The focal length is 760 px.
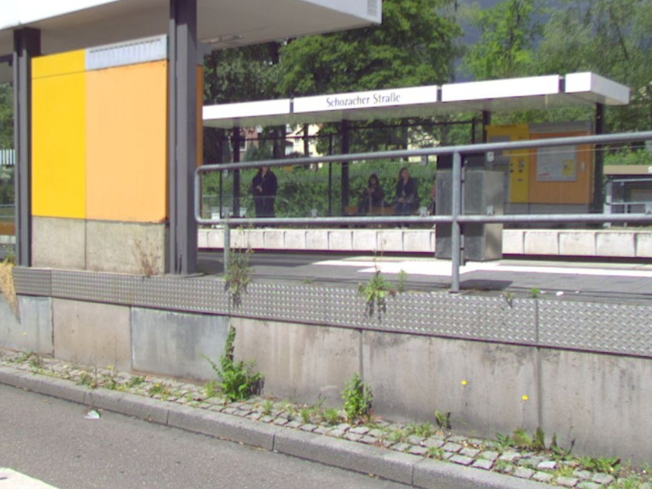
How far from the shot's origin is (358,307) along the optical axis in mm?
5118

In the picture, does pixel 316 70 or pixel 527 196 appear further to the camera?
pixel 316 70

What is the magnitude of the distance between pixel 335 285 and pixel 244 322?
84cm

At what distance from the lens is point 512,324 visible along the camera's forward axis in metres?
4.48

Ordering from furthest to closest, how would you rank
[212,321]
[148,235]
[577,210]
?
[148,235] > [212,321] > [577,210]

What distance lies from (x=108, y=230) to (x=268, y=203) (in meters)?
12.4

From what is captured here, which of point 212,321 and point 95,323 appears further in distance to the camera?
point 95,323

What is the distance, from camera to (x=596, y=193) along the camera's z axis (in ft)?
49.5

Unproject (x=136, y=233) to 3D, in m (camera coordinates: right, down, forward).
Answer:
(-1.66, -0.09, 6.48)

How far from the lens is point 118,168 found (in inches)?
258

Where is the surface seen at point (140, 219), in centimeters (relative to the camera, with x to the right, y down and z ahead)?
(-161, -21, 641)

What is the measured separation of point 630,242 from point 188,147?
8879 mm

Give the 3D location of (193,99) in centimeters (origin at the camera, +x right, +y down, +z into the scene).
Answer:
(-110, -117, 616)

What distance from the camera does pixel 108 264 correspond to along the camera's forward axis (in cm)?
673

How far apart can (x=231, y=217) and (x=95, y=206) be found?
1751 millimetres

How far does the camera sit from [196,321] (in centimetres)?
600

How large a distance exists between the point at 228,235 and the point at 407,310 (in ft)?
5.35

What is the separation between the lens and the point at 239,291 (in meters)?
5.75

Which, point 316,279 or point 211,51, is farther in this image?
point 211,51

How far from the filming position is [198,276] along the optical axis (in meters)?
6.21

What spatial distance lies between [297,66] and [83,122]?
93.8ft

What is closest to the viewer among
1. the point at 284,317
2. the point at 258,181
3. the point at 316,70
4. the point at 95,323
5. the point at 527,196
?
the point at 284,317

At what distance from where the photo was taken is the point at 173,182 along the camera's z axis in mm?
6227
